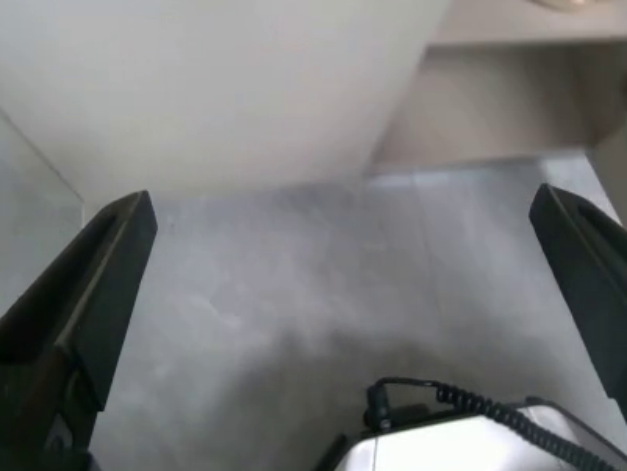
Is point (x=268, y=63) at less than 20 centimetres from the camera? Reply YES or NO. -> NO
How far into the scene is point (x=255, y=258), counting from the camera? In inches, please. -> roughly 31.3 inches
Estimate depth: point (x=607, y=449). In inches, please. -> roughly 21.6 inches
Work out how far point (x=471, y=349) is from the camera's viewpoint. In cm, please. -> roughly 80.3 centimetres
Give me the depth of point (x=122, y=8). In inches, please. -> roughly 13.6 inches
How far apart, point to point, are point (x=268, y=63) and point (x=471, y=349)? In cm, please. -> roughly 56.6 centimetres
